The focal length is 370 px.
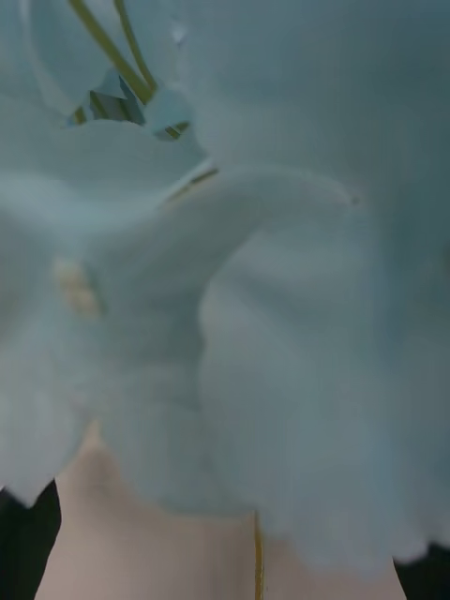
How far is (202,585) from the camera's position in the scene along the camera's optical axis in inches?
5.40

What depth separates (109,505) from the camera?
5.06 inches

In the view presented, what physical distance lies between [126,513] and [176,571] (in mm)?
31

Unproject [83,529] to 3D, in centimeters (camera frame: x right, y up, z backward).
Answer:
(-4.9, -8.1, -12.8)

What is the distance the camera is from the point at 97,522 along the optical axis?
0.128 meters

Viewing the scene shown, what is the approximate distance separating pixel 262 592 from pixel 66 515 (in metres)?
0.081

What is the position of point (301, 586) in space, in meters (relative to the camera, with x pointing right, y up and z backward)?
(0.031, -0.113, -0.144)

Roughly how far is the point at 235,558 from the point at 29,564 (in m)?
0.080

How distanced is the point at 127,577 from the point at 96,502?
0.032 m

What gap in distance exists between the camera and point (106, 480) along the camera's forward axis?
127mm

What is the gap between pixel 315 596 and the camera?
14.5 centimetres

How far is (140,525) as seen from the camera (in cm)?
13.1

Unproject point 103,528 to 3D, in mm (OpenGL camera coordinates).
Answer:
(-42, -81, -129)

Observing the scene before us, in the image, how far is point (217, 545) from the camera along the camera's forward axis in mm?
136

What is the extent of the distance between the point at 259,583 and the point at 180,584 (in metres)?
0.030

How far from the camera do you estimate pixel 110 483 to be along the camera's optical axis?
12.8 centimetres

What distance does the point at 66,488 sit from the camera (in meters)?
0.125

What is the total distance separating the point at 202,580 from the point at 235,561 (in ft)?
0.046
